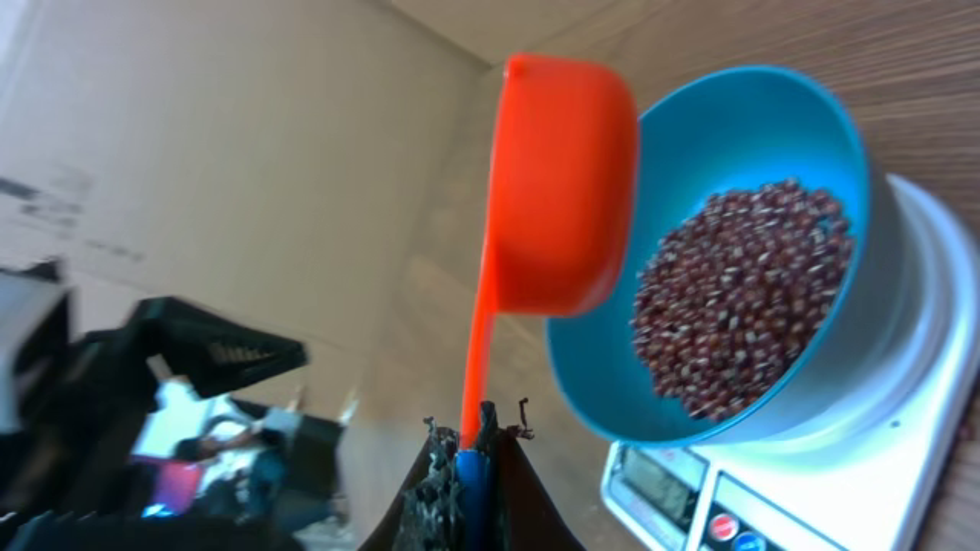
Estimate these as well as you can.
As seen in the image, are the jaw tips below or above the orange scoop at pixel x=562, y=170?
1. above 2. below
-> 2. below
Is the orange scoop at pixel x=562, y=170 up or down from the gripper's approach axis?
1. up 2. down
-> 1. up
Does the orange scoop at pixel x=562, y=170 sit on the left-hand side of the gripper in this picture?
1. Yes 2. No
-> 2. No
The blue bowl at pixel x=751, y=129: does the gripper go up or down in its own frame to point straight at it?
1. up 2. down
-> 1. up
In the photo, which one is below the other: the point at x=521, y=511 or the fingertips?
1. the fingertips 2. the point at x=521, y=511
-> 2. the point at x=521, y=511
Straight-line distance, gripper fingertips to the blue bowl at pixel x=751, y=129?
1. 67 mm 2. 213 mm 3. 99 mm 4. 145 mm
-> 2. 213 mm
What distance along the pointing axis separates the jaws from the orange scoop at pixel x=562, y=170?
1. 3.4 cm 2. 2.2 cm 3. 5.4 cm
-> 1. 3.4 cm
